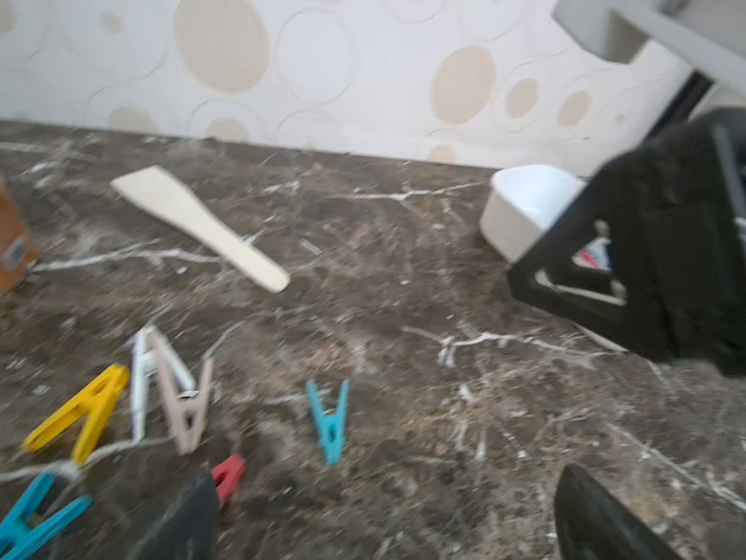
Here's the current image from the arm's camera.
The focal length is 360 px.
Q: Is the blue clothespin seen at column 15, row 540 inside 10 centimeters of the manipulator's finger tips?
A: No.
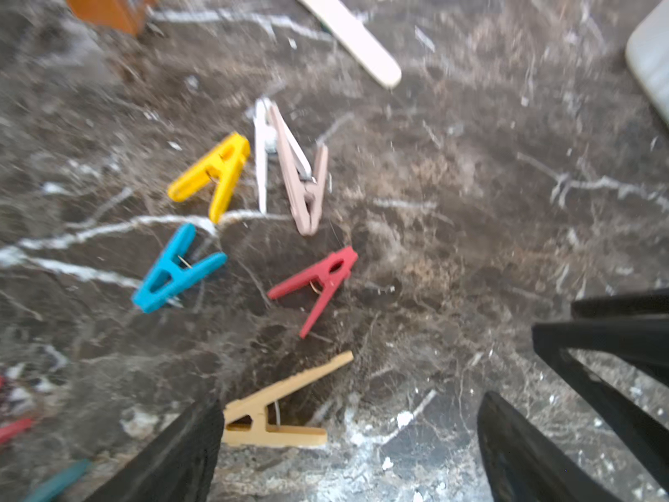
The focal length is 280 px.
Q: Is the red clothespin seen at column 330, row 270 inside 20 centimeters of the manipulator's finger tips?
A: Yes.
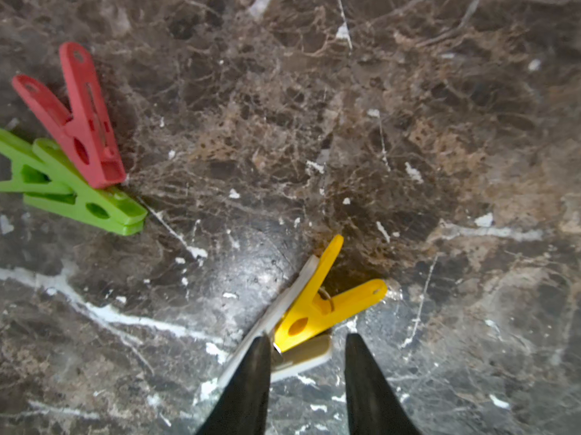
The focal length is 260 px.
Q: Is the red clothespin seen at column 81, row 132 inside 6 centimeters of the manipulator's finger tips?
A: No.
